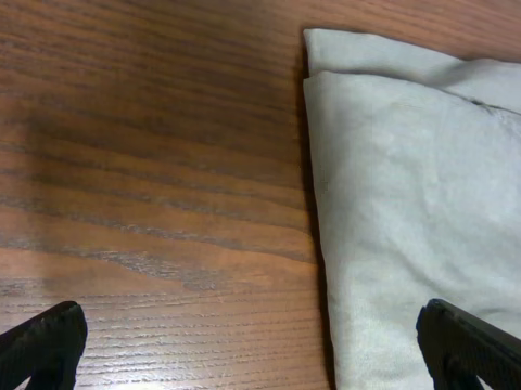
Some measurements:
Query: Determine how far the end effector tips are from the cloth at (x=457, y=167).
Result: About 7.3in.
